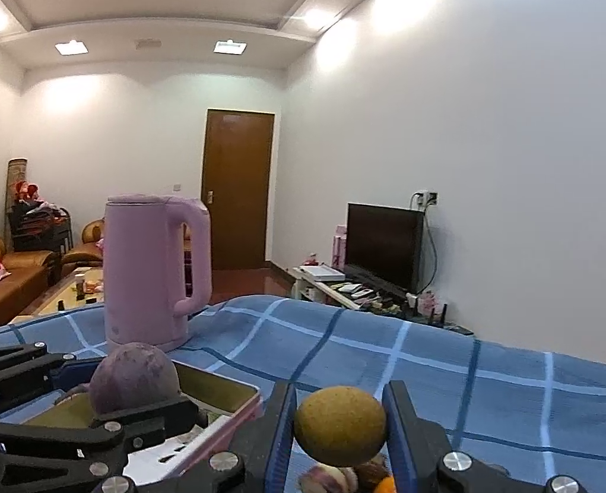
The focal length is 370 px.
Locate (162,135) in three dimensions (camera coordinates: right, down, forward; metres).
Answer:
(-1.756, -1.414, 4.179)

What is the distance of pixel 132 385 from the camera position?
5.79 inches

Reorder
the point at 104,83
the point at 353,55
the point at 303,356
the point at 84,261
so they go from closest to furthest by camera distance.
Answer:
1. the point at 303,356
2. the point at 353,55
3. the point at 84,261
4. the point at 104,83

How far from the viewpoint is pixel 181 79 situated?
4167mm

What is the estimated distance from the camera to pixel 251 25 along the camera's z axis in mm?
3445

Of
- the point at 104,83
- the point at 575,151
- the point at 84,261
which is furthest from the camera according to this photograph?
the point at 104,83

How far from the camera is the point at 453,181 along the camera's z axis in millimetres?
1784

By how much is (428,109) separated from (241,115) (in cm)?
308.0

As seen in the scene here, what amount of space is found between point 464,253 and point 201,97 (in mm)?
3877

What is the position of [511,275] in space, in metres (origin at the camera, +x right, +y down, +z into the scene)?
(0.912, 0.104, 1.411)

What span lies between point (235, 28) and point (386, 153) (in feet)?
7.852

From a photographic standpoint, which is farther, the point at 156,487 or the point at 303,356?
the point at 303,356

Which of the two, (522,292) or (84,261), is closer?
(522,292)

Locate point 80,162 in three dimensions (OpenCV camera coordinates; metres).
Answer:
(-2.748, -1.121, 3.828)

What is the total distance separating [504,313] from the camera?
1.432 metres

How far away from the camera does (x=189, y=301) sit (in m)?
0.505

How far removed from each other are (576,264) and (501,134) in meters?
0.698

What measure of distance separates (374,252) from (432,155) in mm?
695

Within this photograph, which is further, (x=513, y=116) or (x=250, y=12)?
(x=250, y=12)

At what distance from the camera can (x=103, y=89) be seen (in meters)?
3.829

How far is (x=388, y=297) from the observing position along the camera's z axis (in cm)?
192.1

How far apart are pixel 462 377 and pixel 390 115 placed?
87.70 inches

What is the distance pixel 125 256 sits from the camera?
479 millimetres
